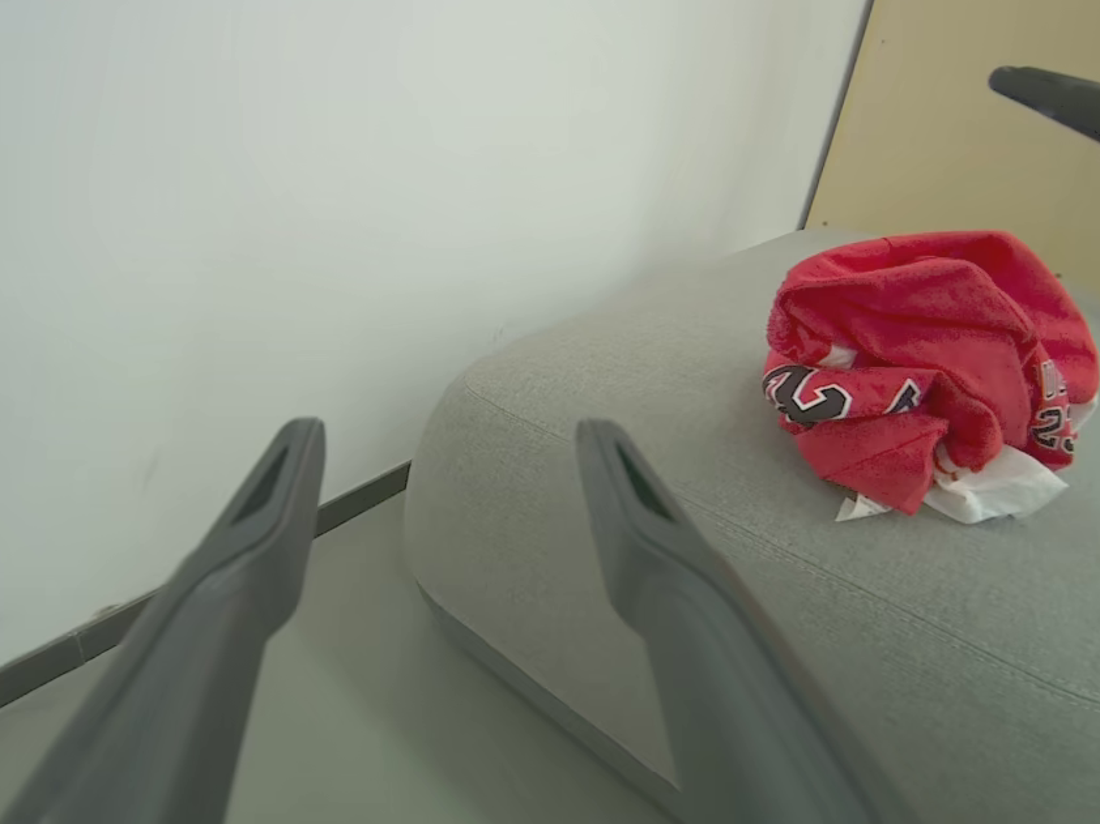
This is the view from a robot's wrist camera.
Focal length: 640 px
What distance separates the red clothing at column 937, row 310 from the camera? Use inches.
15.1
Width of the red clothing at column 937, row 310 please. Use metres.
0.192
